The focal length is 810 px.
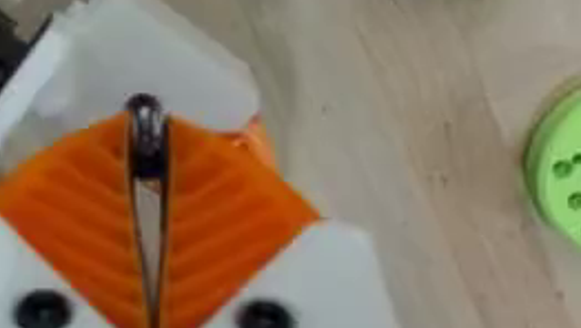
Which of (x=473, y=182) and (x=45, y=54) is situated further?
(x=473, y=182)

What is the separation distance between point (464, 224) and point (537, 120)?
0.065 m

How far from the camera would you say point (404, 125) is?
0.428 m

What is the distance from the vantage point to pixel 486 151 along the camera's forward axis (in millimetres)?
440

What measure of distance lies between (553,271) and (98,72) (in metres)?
0.330

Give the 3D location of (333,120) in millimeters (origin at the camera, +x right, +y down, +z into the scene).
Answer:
(21, -22, 421)

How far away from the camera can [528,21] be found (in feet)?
1.381

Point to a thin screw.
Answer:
(143, 125)

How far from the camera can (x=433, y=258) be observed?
1.494 ft

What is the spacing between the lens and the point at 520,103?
0.434m

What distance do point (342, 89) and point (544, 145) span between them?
3.96 inches

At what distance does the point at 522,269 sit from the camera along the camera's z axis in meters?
0.465

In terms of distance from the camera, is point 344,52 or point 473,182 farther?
point 473,182

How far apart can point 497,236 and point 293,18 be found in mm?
160

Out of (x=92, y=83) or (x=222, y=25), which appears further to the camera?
(x=222, y=25)

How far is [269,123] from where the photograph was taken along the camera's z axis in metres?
0.415

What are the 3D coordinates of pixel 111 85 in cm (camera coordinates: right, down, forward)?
(-4.7, -2.1, 21.0)

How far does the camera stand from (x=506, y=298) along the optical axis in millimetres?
470
